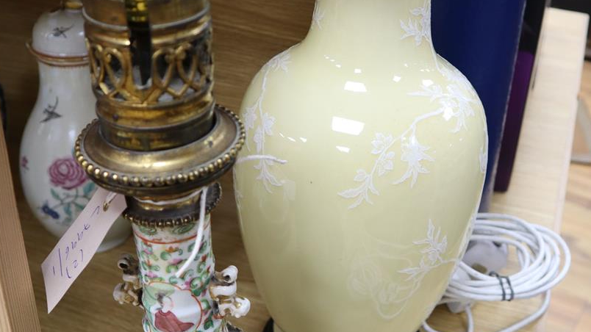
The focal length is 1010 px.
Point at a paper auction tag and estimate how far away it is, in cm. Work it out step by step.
Location: (80, 243)
Endpoints: (47, 311), (115, 192)
Span in the image = √((115 - 47)² + (311 - 192)²) = 137 px
Actual span ≈ 7.0 cm
Depth = focal length · actual span / span in the image = 1010 · 7.0 / 137 = 51.6 cm
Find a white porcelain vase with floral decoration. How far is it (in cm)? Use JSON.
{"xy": [362, 143], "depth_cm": 60.2}
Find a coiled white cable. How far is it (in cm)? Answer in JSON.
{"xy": [496, 286], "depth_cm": 80.7}
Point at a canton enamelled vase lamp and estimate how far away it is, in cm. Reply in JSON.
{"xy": [188, 308], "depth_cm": 53.4}
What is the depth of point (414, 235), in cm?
62.6
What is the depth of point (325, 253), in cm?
63.1
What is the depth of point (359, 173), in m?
0.60
